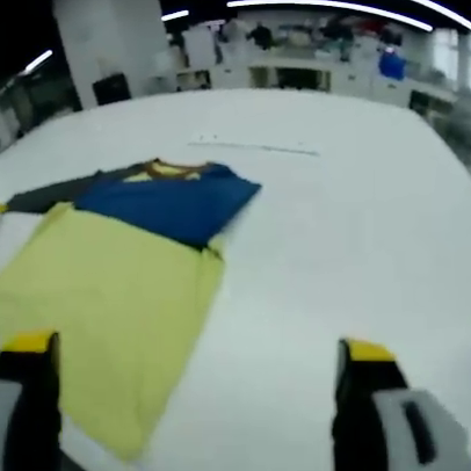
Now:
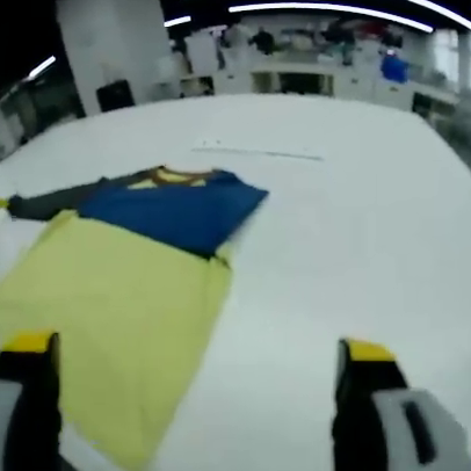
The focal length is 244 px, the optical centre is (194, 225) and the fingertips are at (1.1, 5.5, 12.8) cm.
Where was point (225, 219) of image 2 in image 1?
[219, 212]
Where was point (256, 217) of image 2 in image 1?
[249, 210]
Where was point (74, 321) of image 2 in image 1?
[71, 315]
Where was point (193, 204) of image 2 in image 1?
[187, 197]
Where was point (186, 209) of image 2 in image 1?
[180, 202]
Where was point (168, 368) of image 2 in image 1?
[162, 359]
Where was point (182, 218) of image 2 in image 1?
[177, 211]
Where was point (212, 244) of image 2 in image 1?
[205, 236]
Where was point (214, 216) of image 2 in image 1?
[207, 208]
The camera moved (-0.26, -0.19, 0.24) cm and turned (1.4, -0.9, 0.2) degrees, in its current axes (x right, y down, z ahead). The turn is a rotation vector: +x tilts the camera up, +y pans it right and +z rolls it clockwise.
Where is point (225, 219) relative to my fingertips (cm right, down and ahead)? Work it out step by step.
In image 1: (219, 212)
Lens distortion: small
Without the rotation = (219, 212) rotated by (-1.4, 0.9, -0.2) degrees = (223, 218)
Parallax in x = 223 - 225 = -2 px, too small to triangulate
Depth ≈ 31.6 cm
Right of the camera = (x - centre x) * depth / focal length = (225 - 194) * 31.6 / 244 = 4.0 cm
Down from the camera = (y - centre y) * depth / focal length = (219 - 225) * 31.6 / 244 = -0.8 cm
Offset = (right, down, depth) - fingertips = (4.0, -0.8, 31.6) - (1.1, 5.5, 12.8) = (2.9, -6.3, 18.8) cm
Between the fingers? no
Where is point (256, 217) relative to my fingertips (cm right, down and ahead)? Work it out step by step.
In image 1: (249, 210)
Lens distortion: small
Without the rotation = (249, 210) rotated by (-1.4, 0.9, -0.2) degrees = (253, 216)
Parallax in x = 253 - 256 = -3 px, too small to triangulate
Depth ≈ 32.8 cm
Right of the camera ≈ 8.6 cm
Down from the camera ≈ -1.1 cm
Offset = (right, down, depth) - fingertips = (8.6, -1.1, 32.8) - (1.1, 5.5, 12.8) = (7.5, -6.6, 20.0) cm
Between the fingers? no
